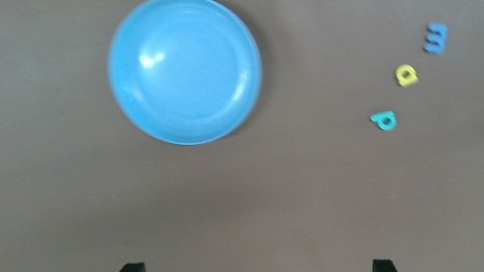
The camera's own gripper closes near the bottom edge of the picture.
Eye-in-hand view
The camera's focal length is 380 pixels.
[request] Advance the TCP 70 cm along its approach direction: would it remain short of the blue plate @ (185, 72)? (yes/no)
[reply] No.
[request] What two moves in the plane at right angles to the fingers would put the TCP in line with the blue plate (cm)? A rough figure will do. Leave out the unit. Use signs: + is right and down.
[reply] -13, -10
